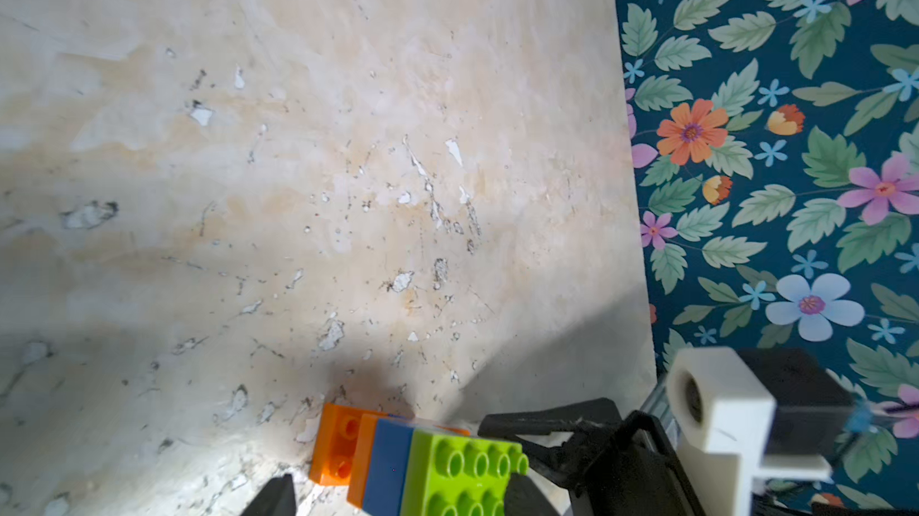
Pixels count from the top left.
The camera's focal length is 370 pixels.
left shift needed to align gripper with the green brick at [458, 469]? no
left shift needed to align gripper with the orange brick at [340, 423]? yes
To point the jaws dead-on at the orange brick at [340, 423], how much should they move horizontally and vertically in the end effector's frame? The gripper should go 2.9 centimeters left and 4.0 centimeters down.
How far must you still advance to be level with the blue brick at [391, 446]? 3.5 centimeters.
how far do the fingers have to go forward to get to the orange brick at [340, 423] 6.1 centimeters.
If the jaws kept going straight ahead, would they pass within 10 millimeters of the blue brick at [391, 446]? no
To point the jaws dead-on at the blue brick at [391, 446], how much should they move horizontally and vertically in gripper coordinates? The in-plane displacement from the gripper axis to the blue brick at [391, 446] amounts to 0.5 centimeters left and 2.4 centimeters down.
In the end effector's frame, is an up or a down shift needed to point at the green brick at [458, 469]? To aim directly at the green brick at [458, 469], the end effector must shift, in its own frame, down.
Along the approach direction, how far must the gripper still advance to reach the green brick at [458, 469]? Still 2.6 centimeters.
